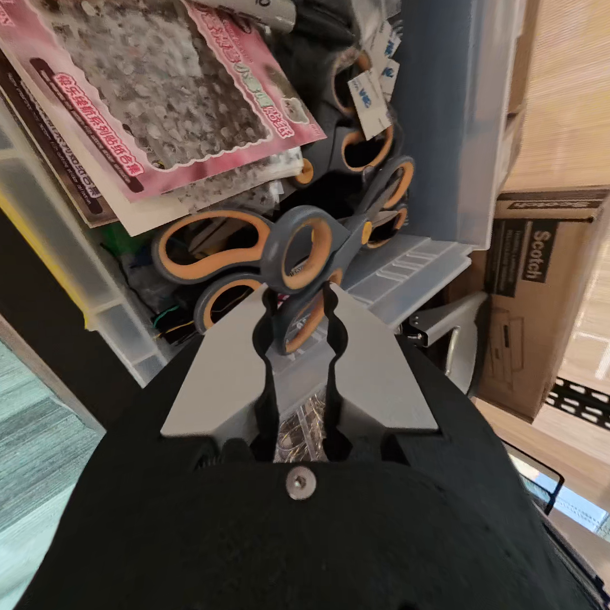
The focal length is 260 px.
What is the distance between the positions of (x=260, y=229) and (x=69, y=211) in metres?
0.092

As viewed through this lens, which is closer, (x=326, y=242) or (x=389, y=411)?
(x=389, y=411)

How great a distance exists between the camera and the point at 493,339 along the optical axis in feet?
1.457

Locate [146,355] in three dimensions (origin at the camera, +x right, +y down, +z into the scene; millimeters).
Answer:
(-83, 26, 134)

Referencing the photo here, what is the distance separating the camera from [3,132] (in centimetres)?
8.7

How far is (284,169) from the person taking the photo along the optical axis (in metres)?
0.163

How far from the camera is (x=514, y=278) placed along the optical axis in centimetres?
36.9

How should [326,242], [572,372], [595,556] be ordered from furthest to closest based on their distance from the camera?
[595,556] → [572,372] → [326,242]

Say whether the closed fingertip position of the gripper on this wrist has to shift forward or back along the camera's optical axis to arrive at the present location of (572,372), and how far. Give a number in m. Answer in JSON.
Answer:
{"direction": "forward", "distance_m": 0.384}

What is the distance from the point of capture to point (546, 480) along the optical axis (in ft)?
2.135

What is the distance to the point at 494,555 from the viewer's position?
4.1 centimetres

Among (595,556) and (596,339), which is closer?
(596,339)

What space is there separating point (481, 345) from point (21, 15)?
531 millimetres

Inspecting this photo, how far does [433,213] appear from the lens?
25.8cm

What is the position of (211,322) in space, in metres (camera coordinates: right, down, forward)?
(-0.060, 0.012, 0.165)

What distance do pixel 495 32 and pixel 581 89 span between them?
15.04 inches

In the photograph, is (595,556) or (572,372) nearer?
(572,372)

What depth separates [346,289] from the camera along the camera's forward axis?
217 mm

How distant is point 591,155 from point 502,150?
26.8cm

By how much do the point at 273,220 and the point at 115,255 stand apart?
98mm

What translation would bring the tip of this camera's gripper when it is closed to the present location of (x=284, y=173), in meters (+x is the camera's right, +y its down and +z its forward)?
(-0.012, -0.072, 0.013)

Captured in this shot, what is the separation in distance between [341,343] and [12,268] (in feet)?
0.553

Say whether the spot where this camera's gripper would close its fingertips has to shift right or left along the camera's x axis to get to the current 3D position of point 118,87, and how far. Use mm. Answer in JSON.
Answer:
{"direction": "left", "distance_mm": 76}

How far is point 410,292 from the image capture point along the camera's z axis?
0.655ft

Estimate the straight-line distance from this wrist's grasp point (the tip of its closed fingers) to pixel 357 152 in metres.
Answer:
0.137

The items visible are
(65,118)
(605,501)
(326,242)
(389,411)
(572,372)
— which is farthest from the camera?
(605,501)

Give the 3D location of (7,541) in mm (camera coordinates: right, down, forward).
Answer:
(-1280, 1018, 1099)
